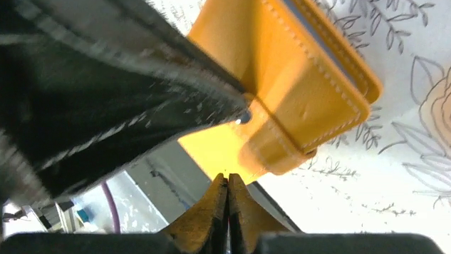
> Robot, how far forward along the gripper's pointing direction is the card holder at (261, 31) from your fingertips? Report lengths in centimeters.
~2 centimeters
